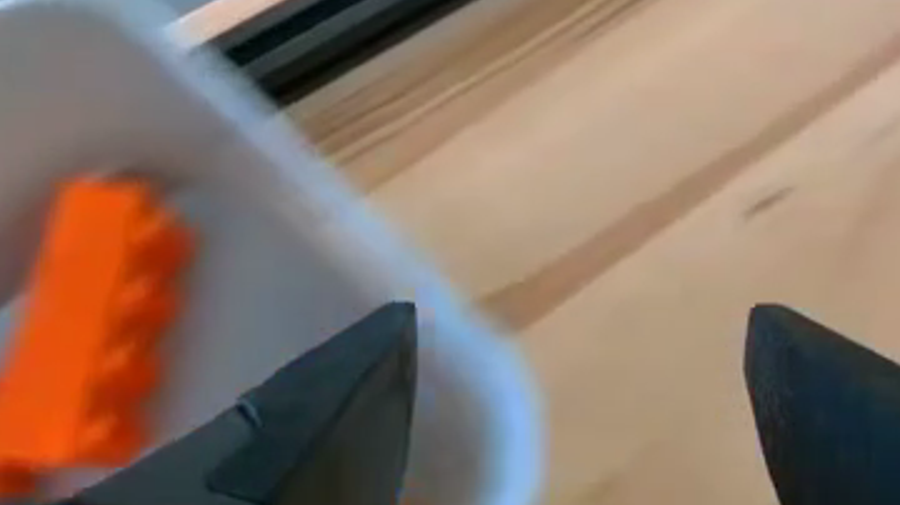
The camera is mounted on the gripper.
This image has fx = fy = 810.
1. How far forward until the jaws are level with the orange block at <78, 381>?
Approximately 5.9 cm.
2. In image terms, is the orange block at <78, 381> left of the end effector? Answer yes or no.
Yes.
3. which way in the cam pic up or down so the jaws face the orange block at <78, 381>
Down.
